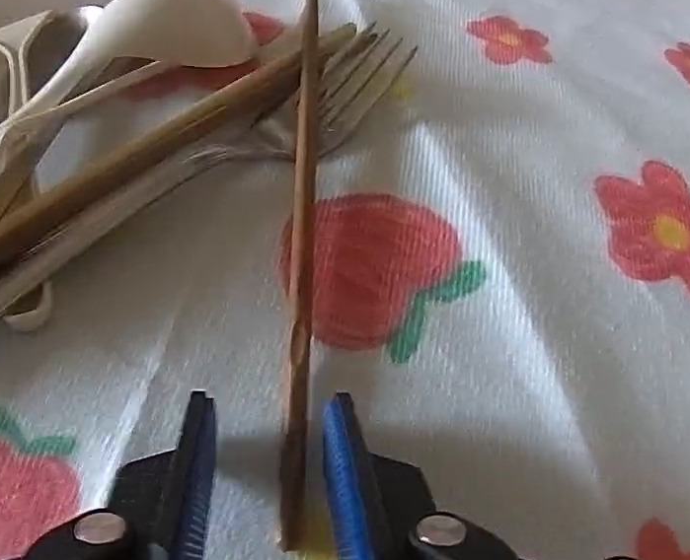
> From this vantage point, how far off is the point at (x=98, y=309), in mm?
144 mm
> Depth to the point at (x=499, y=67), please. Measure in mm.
209 mm
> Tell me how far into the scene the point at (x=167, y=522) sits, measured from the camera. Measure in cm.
8.0 cm
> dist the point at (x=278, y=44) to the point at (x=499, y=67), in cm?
8.1 cm
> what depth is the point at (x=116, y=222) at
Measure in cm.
15.6 cm
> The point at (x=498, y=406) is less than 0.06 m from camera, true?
no
